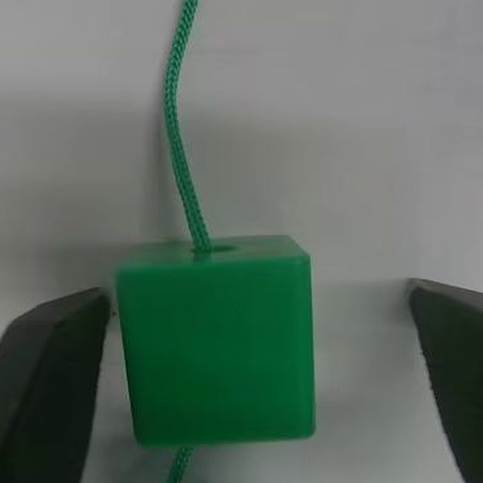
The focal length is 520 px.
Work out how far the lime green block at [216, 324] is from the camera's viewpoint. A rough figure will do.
3 in
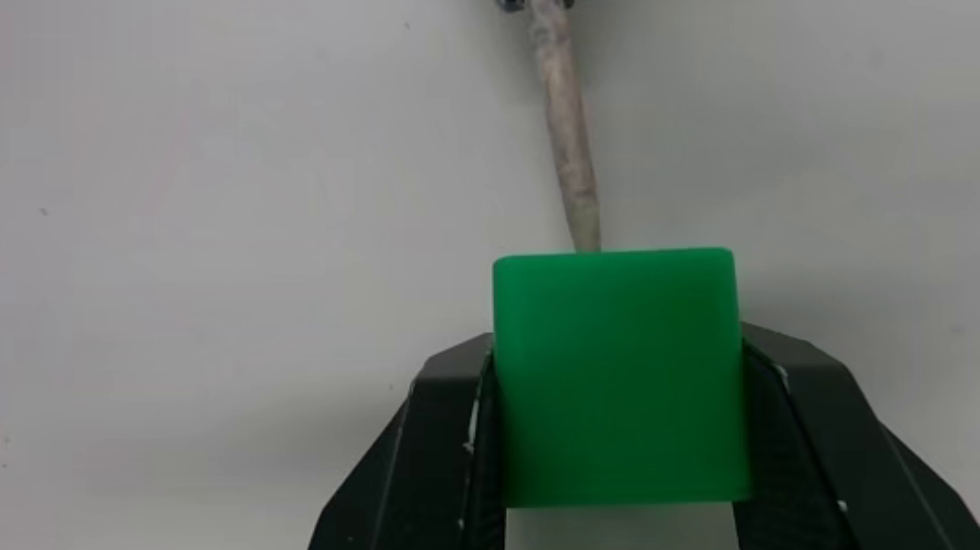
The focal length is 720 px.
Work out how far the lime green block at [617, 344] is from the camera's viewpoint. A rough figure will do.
3 in
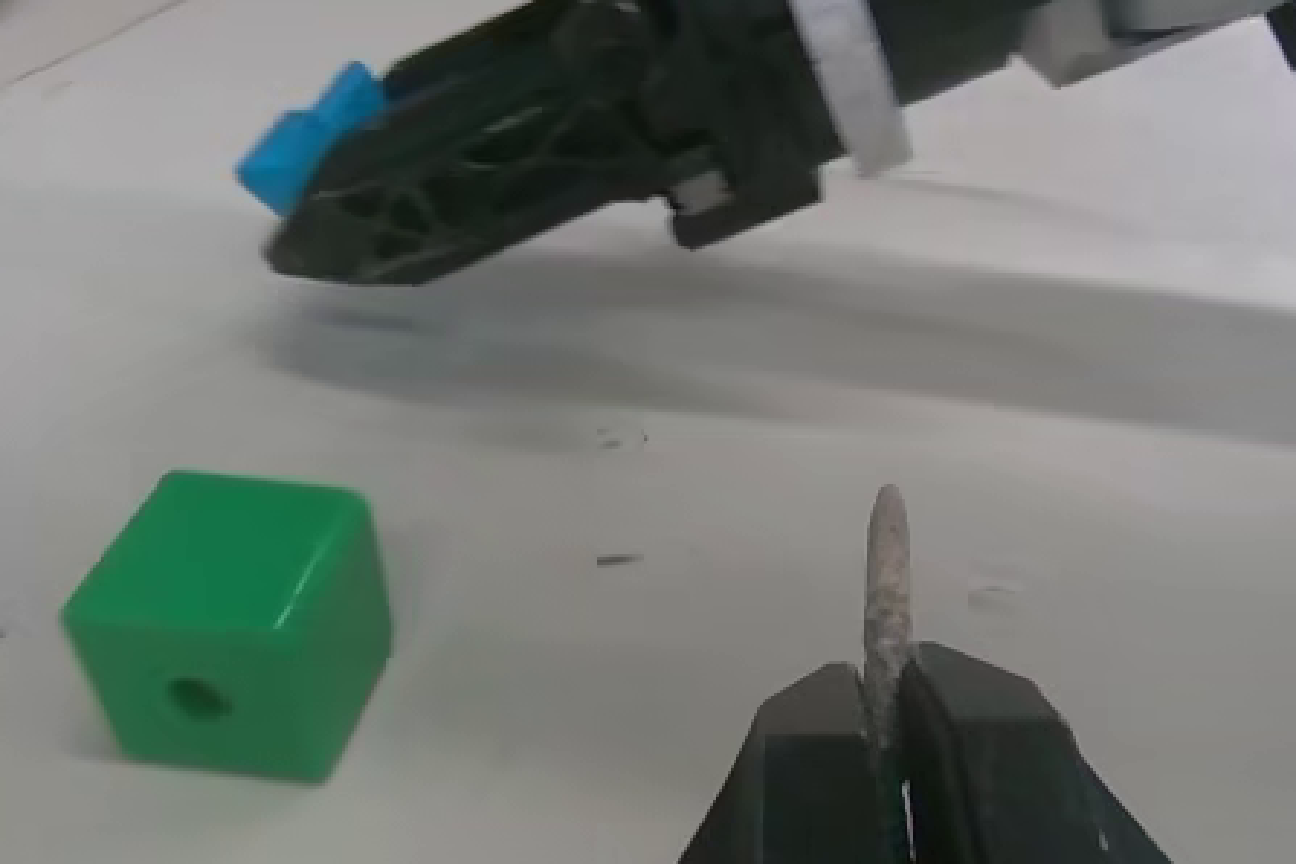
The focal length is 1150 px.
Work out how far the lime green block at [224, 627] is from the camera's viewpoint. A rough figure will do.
5 in
